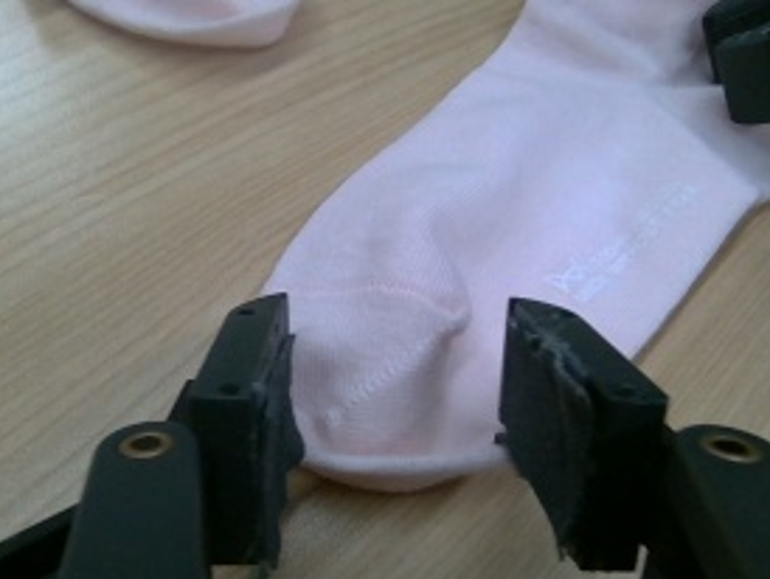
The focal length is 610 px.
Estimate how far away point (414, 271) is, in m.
0.104
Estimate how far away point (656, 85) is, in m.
0.164
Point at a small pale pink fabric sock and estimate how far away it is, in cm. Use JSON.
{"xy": [563, 192], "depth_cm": 14.2}
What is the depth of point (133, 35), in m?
0.157
